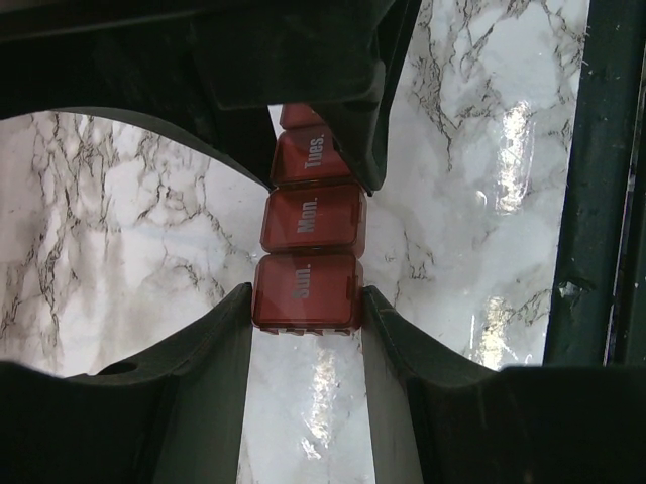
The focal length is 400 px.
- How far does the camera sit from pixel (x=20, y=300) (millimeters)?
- 264 mm
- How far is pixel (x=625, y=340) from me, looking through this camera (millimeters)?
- 201 mm
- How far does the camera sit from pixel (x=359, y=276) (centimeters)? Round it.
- 14 cm
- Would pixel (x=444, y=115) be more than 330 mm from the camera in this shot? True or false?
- false
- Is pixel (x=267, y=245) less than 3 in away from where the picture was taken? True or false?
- false
